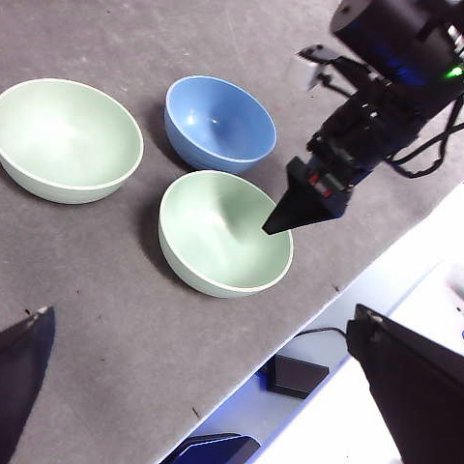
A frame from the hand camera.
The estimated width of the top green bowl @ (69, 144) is 5in.
